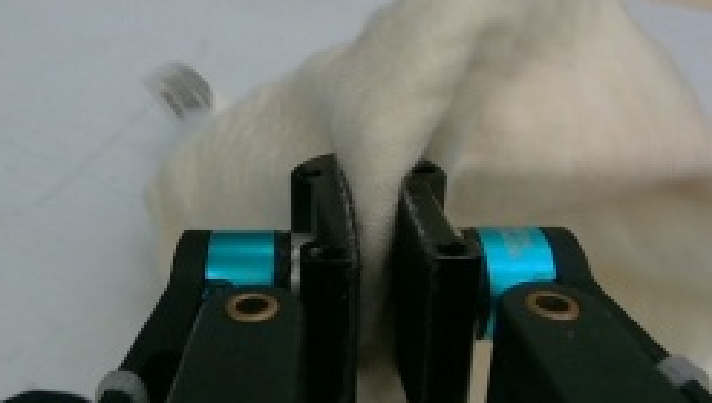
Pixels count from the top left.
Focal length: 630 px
Of point [18, 378] and point [275, 10], the one sitting further away is point [275, 10].
Of point [393, 214] and point [232, 82], the one sitting further away is point [232, 82].
Of point [232, 90] and point [292, 257], the one sitting further away is point [232, 90].
